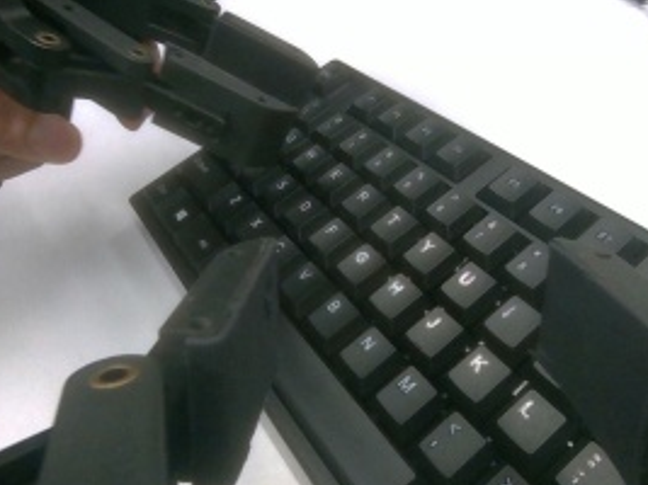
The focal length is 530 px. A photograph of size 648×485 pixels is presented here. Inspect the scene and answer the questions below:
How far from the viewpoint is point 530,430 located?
0.435ft

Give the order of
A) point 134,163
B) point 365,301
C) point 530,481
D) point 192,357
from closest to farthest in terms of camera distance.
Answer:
1. point 192,357
2. point 530,481
3. point 365,301
4. point 134,163

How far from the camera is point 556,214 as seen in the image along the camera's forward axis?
0.17 meters

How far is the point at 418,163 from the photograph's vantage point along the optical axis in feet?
0.69

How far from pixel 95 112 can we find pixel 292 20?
14.3 centimetres

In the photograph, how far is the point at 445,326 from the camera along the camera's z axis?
0.16 metres

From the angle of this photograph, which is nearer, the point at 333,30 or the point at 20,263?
the point at 20,263

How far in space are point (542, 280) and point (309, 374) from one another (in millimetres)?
78

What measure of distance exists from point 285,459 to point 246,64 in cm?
14.2

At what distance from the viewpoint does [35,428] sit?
0.679ft

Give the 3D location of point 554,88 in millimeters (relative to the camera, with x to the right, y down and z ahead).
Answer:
(111, -74, 245)

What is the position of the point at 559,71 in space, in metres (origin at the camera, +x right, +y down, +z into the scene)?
(0.117, -0.085, 0.252)

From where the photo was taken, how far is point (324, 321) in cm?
17.4

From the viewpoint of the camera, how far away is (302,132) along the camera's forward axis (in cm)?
24.3

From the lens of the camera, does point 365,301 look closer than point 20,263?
Yes

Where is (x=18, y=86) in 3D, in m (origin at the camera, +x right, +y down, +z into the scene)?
(-0.079, -0.041, 0.143)

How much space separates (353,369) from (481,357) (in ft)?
0.13

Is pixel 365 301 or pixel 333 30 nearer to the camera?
pixel 365 301

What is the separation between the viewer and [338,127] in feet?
0.77

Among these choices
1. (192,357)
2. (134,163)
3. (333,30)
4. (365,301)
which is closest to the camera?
(192,357)

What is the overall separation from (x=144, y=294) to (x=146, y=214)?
0.04m

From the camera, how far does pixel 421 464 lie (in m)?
0.14

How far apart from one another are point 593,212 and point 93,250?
8.71 inches
